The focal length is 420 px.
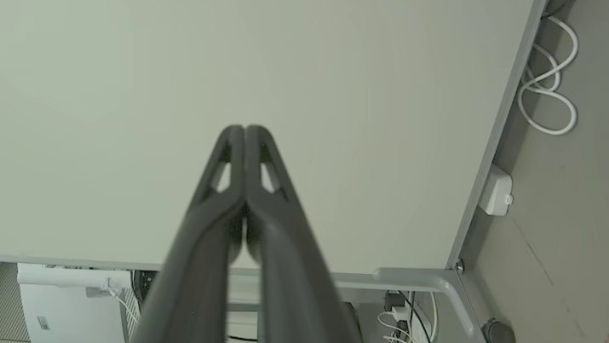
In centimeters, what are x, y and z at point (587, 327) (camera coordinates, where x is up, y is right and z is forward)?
(-24.2, 44.1, 73.0)

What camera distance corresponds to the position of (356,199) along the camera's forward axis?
0.913 metres

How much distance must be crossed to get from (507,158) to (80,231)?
951mm

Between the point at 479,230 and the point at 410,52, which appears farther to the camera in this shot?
the point at 479,230

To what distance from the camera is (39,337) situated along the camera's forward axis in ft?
4.088

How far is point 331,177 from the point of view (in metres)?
0.875

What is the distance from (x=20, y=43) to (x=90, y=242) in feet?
1.597

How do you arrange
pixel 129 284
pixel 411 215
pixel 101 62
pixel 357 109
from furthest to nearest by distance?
pixel 129 284, pixel 411 215, pixel 357 109, pixel 101 62

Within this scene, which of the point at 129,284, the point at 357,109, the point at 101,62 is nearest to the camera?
the point at 101,62

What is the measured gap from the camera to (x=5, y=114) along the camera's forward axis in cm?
71.8

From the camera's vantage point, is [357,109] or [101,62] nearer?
[101,62]

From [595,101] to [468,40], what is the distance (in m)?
0.209

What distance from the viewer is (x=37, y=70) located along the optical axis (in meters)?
0.673

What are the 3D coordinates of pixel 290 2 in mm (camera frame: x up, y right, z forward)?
(275, -23, 650)

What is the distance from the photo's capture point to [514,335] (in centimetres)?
93.3

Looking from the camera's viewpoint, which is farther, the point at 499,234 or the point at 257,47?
the point at 499,234

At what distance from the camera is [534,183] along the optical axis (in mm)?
845

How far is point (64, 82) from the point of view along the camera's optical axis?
0.693 m

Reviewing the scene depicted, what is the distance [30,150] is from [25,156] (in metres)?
0.021

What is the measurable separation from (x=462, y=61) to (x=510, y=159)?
28.8 cm

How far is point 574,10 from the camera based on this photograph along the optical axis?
2.340 feet

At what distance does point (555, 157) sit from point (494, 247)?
0.943 ft

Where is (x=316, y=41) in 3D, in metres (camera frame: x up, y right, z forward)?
(0.222, 0.020, 0.695)
